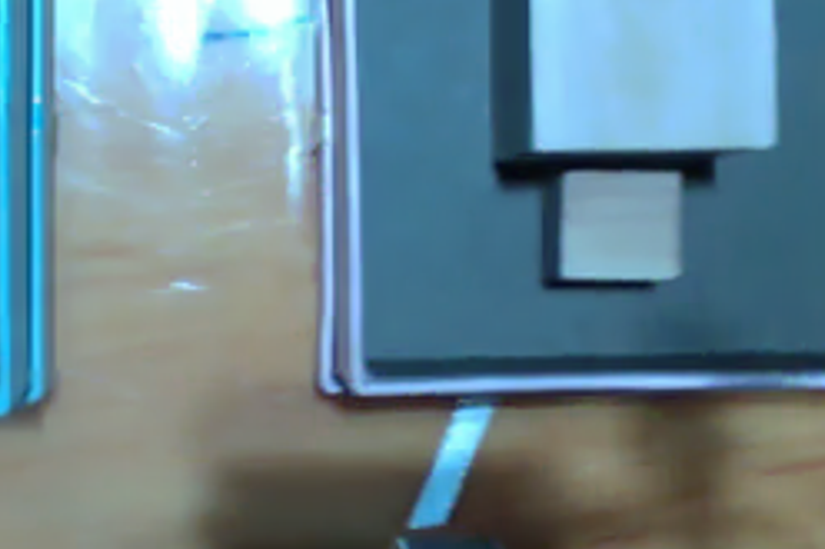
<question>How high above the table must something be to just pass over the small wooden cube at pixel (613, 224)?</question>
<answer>4.1 cm</answer>
